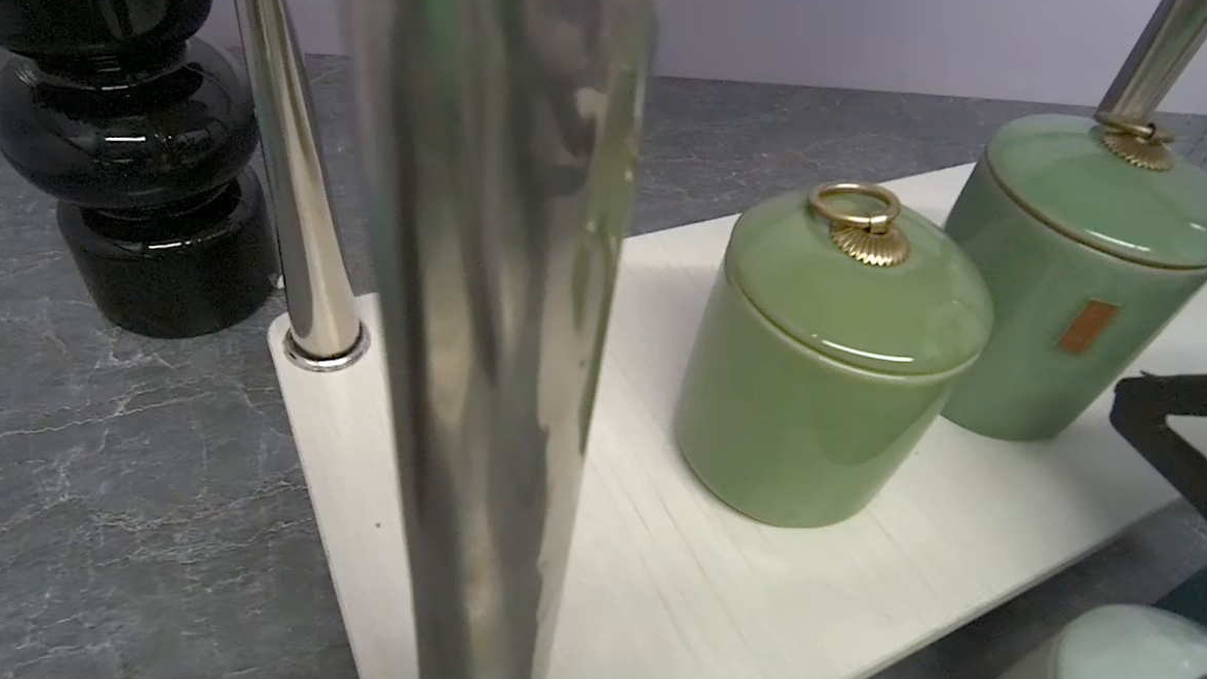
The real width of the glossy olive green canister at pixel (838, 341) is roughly 6.9 centimeters.
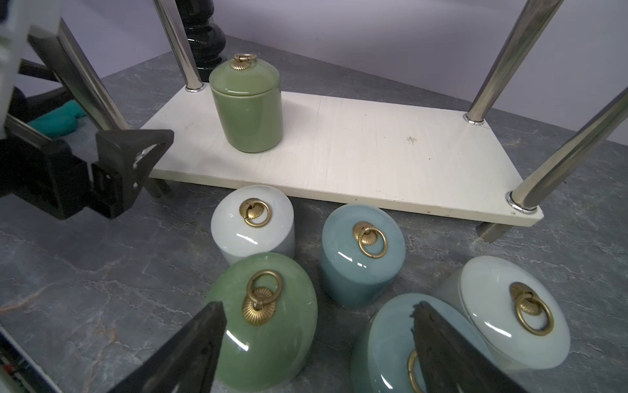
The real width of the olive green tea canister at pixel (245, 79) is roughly 7.1 centimeters.
